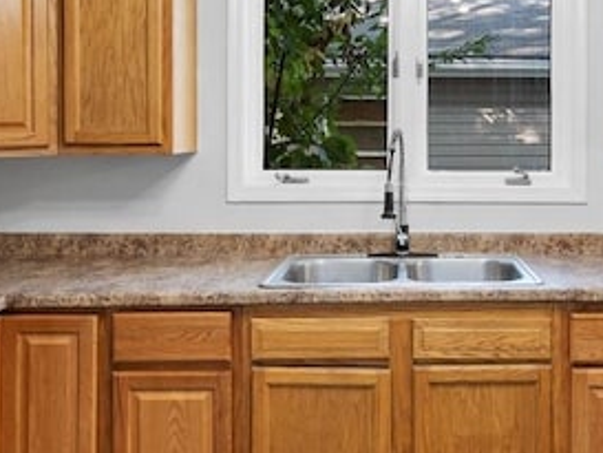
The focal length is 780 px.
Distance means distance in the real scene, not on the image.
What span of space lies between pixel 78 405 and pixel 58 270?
533mm

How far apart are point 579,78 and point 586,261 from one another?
67cm

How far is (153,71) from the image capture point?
8.44ft

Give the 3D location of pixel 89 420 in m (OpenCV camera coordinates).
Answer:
(-0.57, 0.53, 2.35)

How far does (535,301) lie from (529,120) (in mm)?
932

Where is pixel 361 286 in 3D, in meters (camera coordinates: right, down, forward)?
(0.18, 0.17, 2.27)

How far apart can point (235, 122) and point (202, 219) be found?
14.8 inches

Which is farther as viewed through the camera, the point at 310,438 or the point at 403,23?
the point at 403,23

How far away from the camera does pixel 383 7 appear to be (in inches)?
113

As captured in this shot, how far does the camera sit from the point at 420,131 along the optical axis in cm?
286

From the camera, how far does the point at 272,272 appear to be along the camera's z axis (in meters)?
2.53

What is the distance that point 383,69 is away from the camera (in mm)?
2893

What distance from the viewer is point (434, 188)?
9.34ft

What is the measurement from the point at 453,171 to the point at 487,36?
0.53m

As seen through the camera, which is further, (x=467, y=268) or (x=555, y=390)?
(x=467, y=268)

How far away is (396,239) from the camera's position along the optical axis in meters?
2.77

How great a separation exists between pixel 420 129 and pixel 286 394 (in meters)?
1.12

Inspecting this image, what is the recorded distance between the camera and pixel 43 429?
93.1 inches

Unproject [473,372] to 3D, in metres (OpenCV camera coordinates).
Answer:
(0.49, 0.41, 2.22)

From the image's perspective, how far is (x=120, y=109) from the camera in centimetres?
261

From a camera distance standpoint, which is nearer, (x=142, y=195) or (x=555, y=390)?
(x=555, y=390)
